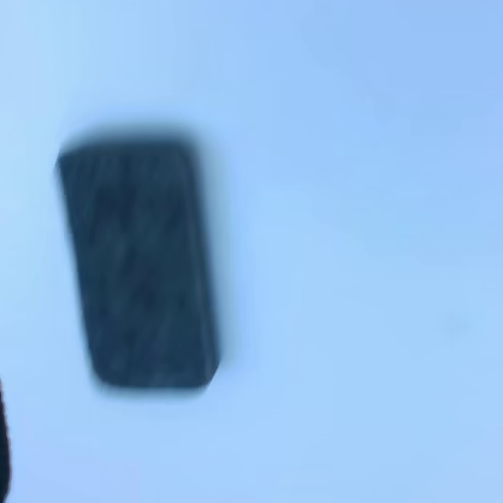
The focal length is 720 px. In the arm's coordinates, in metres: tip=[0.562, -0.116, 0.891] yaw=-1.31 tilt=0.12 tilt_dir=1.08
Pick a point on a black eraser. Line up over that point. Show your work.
Black eraser: pixel (131, 190)
Where the gripper would land: (301, 159)
Gap right in the picture ≈ -0.066 m
Gap up in the picture ≈ -0.011 m
Picture right, in the arm's axes = (cos(yaw), sin(yaw)) = (cos(-1.31), sin(-1.31)) = (0.258, -0.966)
Picture up, in the arm's axes = (-sin(yaw), cos(yaw)) = (0.966, 0.258)
Move = gap right × picture right + gap up × picture up = -0.066 × (0.258, -0.966) + (-0.011) × (0.966, 0.258) = (-0.028, 0.061) m
Goal = tip + move = (0.562, -0.116) + (-0.028, 0.061) = (0.534, -0.055) m
Length of the move = √((-0.028)² + 0.061²) = 0.067 m
Lined up before the move (within 0.02 m)? 0.067 ≥ 0.02, so no
